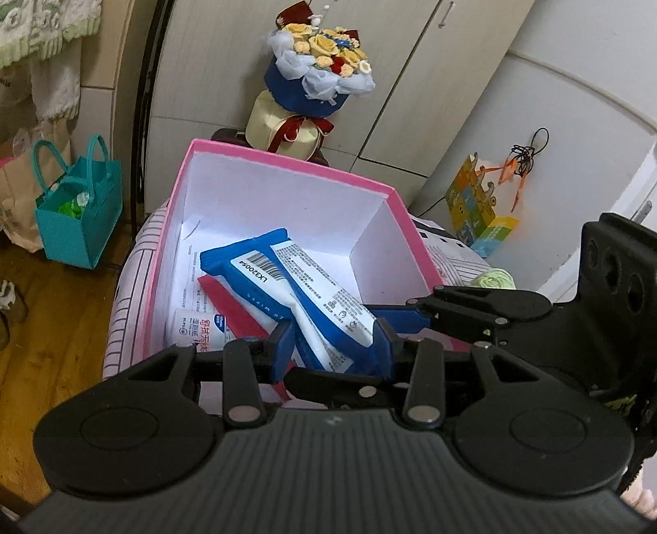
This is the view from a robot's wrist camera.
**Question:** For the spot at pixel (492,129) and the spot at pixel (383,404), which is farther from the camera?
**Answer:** The spot at pixel (492,129).

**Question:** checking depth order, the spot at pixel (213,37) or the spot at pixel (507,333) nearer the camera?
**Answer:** The spot at pixel (507,333).

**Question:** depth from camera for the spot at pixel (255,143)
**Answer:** 73 cm.

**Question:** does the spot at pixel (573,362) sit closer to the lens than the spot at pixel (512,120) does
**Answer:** Yes.

